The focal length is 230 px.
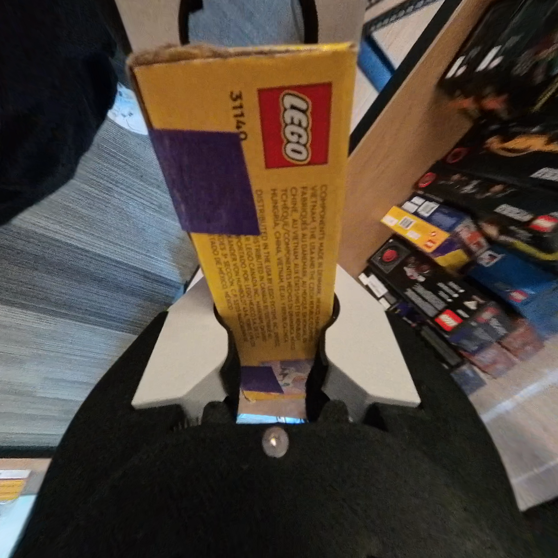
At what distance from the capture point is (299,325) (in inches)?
3.53

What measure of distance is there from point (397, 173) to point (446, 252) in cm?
19.2

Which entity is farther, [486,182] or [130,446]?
[486,182]

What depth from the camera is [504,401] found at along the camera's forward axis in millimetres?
618

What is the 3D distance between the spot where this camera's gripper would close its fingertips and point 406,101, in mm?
465

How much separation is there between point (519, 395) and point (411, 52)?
82.0cm

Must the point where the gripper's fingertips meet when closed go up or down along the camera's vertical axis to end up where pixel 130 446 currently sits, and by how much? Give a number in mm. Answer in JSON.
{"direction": "down", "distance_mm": 51}

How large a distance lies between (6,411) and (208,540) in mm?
2365

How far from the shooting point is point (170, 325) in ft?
0.280

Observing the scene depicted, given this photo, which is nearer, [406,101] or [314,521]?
[314,521]

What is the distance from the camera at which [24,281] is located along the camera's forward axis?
1.053m

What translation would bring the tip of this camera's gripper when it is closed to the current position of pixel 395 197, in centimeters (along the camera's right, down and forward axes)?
(26.1, -16.9, 37.1)

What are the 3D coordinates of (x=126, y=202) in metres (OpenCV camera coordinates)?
(-0.638, -0.319, 0.980)

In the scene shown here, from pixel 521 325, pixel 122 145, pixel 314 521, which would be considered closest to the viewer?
pixel 314 521

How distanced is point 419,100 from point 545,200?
26.0 cm

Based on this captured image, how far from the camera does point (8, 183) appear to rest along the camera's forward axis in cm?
18.6

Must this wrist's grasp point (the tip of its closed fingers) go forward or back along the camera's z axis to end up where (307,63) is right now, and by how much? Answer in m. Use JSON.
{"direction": "back", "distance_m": 0.109}

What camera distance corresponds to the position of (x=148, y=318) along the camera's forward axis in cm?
134.1

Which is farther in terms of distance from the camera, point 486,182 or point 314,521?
point 486,182

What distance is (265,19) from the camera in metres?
0.786

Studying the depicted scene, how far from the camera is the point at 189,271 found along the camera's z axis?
1.231 meters

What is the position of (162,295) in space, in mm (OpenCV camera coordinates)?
(-632, 89, 1274)

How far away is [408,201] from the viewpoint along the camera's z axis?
0.530 m

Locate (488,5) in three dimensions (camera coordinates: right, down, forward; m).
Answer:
(0.332, -0.432, 0.370)

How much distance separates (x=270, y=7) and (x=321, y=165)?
44.41 inches

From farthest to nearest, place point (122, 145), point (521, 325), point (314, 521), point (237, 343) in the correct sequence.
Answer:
point (122, 145) → point (521, 325) → point (237, 343) → point (314, 521)
